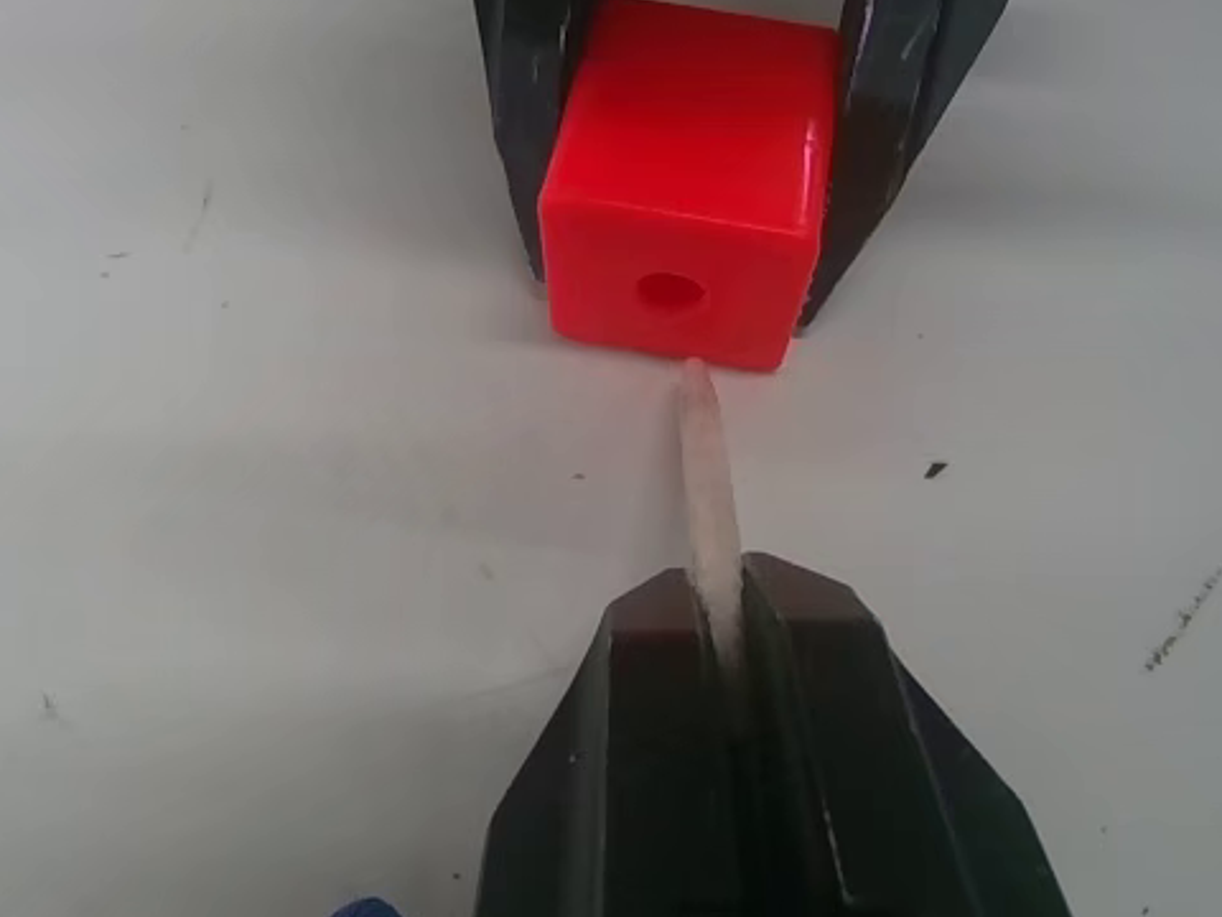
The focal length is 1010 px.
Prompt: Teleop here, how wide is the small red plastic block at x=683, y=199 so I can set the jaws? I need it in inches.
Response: 1.1 inches

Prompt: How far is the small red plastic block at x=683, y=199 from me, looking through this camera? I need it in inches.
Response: 4.0 inches

